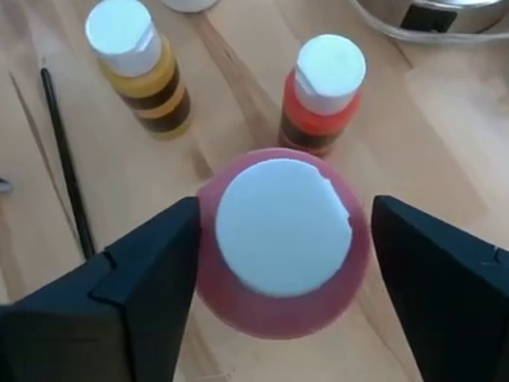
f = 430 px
With depth measured from the camera, does `depth(the red bottle at (323, 90)) > depth(the pink bottle at (281, 241))` hold?
A) yes
B) no
A
If the thin dark brush at (64, 156) were pushed sideways toward the image's nearest edge, would it go right or left?
A) right
B) left
B
If you covered the half of the photo that does show the thin dark brush at (64, 156), which half would stay visible, right or left?
A) right
B) left
A
Select false or true: the pink bottle at (281, 241) is to the left of the brown-yellow bottle at (138, 60).
A) true
B) false
B
Reading the image from its left edge, does the red bottle at (323, 90) come later than the brown-yellow bottle at (138, 60)?
A) no
B) yes
B
Turn the image upside down: which of the brown-yellow bottle at (138, 60) or the thin dark brush at (64, 156) would now appear lower?
A) the brown-yellow bottle
B) the thin dark brush
A
